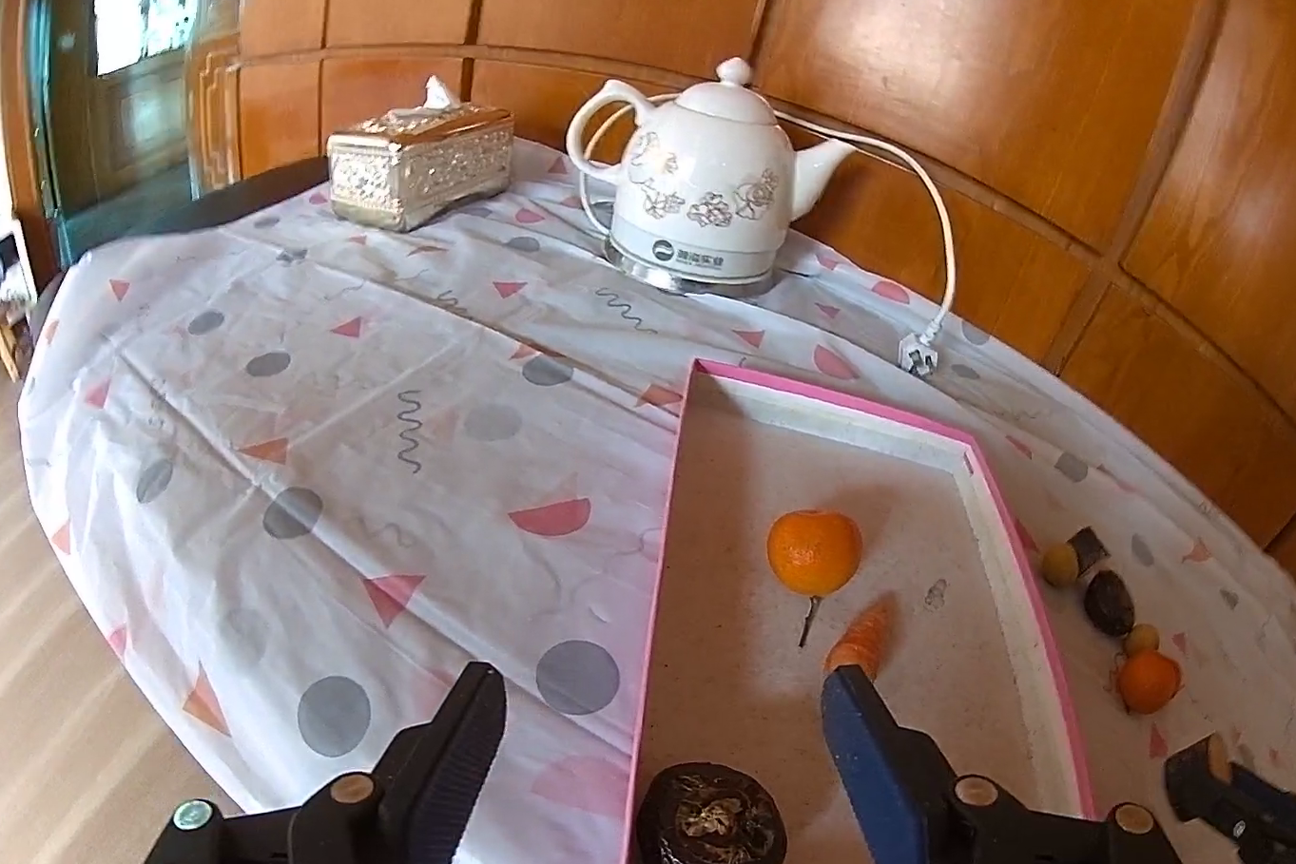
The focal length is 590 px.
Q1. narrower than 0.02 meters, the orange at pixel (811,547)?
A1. No

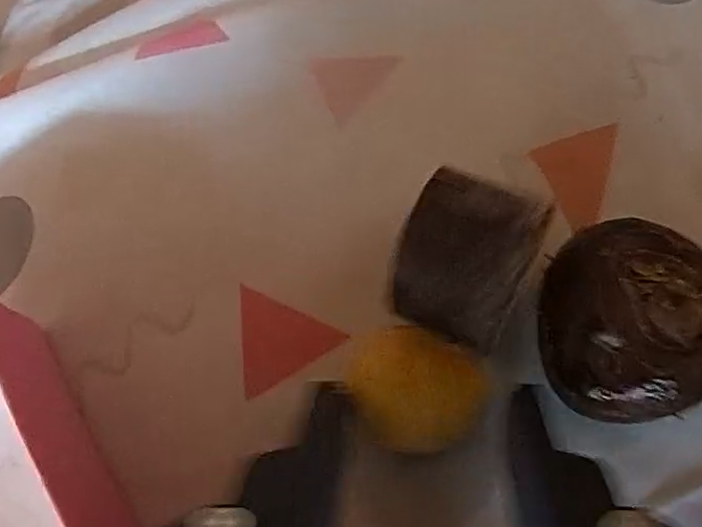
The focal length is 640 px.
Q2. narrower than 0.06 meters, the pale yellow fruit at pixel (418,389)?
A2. Yes

